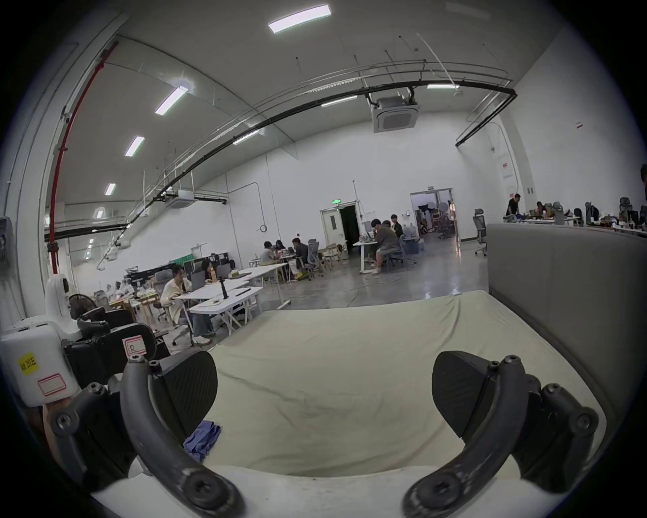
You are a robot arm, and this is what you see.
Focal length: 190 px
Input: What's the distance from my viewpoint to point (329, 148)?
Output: I'd say 22.2 feet.
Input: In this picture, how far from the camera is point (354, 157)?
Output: Approximately 21.6 feet.
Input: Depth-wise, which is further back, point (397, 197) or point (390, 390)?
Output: Point (397, 197) is the farther one.
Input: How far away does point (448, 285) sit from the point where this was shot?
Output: About 9.0 feet from the camera.
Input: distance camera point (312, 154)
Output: The camera is 22.9 feet from point (312, 154).
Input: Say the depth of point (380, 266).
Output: 14.3 feet or so.
